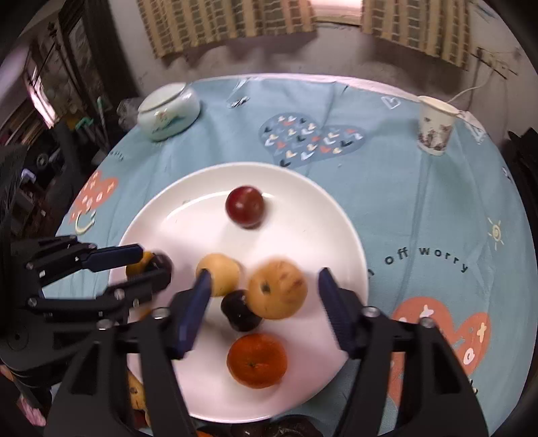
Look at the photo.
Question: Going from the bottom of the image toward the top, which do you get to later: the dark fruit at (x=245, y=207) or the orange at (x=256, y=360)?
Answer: The dark fruit

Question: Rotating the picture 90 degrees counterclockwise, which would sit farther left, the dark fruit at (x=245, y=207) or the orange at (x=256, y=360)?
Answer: The dark fruit

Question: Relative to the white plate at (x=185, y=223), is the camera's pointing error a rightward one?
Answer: Yes

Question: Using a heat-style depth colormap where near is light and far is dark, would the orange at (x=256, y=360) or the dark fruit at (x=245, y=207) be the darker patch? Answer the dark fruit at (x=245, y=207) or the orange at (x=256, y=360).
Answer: The dark fruit

